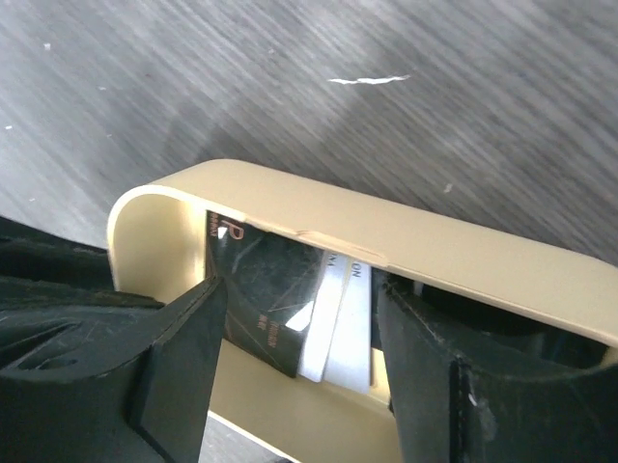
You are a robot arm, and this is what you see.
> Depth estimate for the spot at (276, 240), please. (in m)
0.156 m.
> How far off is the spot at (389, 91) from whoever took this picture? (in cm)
12.7 cm.
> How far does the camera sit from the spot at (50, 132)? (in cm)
22.0 cm.
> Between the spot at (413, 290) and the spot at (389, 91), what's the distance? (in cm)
6.1 cm.
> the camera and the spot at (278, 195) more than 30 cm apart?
No.
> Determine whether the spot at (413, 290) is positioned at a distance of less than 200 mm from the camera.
Yes.
